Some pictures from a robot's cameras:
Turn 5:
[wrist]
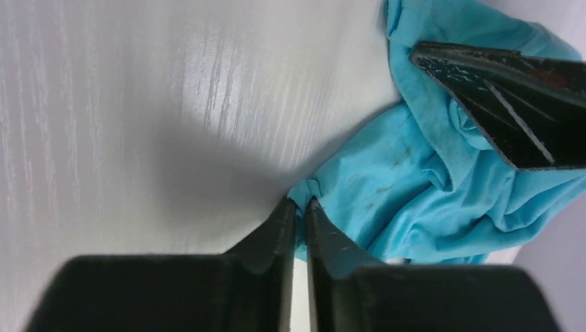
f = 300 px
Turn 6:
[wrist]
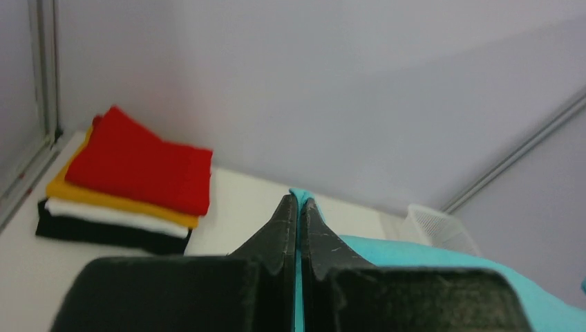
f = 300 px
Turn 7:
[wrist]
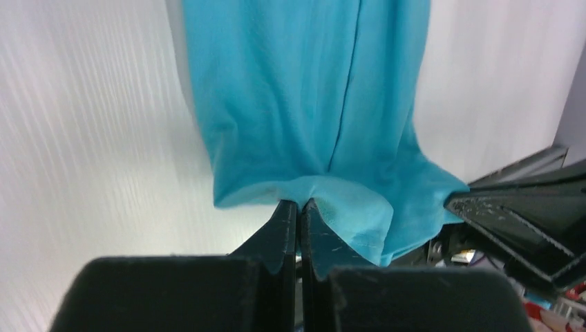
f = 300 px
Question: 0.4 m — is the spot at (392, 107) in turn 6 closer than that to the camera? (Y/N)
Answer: N

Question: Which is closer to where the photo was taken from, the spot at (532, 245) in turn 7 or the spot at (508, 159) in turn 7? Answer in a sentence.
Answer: The spot at (532, 245) in turn 7 is closest.

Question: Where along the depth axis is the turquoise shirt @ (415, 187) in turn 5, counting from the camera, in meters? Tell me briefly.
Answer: Roughly 0.191 m.

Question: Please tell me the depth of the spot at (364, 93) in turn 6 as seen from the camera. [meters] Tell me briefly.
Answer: Approximately 0.725 m.

